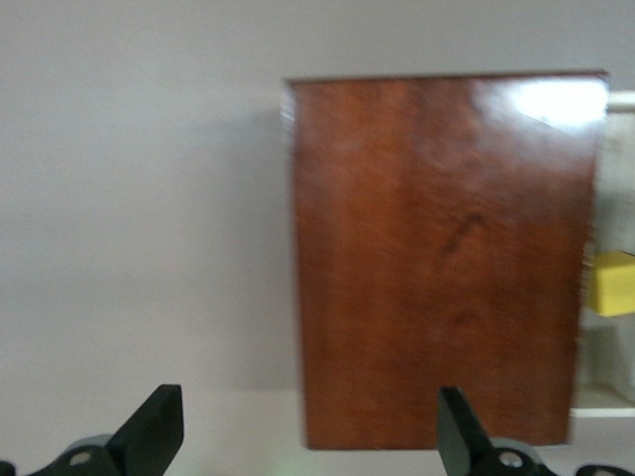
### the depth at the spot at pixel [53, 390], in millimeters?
Approx. 665 millimeters.

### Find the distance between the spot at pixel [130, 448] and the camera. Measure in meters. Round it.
Approx. 0.12 meters.

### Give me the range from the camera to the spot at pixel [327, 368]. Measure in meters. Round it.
Approx. 0.40 meters.

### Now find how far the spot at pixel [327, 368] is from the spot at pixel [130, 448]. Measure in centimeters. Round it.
Approx. 29 centimeters.

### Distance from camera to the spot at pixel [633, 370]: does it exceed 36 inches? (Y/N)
N.

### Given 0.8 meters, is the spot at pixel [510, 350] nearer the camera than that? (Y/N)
Y.

